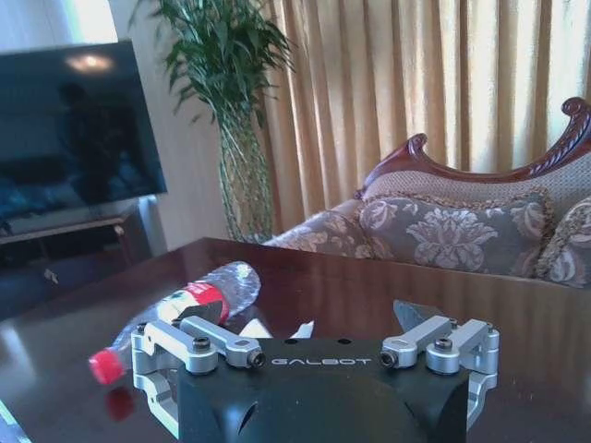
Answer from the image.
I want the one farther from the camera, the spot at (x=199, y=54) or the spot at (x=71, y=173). the spot at (x=71, y=173)
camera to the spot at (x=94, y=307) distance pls 0.58 meters
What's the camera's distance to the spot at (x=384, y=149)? 2.30 meters
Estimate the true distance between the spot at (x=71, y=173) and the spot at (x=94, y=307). 1.96 meters
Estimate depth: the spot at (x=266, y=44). 2.04 meters
